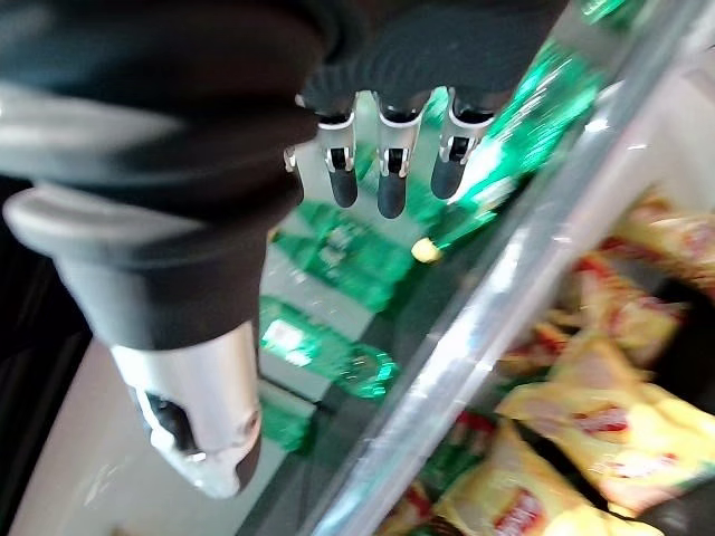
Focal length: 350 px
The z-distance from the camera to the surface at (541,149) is 27.3cm.
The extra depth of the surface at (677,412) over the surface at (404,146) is 23.2cm.
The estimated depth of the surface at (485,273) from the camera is 27.0cm.
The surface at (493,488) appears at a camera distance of 45.2cm.
